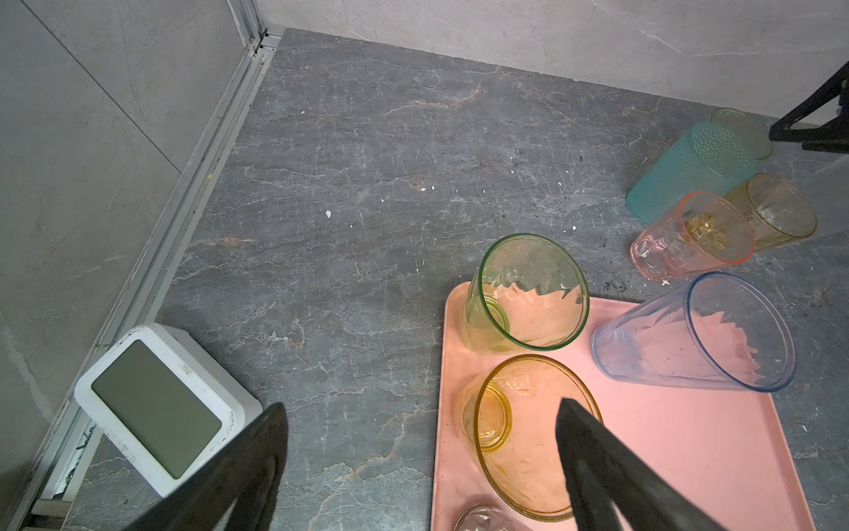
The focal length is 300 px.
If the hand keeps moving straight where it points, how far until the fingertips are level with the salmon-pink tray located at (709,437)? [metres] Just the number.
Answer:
0.138
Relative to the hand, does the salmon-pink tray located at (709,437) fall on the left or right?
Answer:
right
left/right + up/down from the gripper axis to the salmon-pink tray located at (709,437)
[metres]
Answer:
right by 0.312; down by 0.227
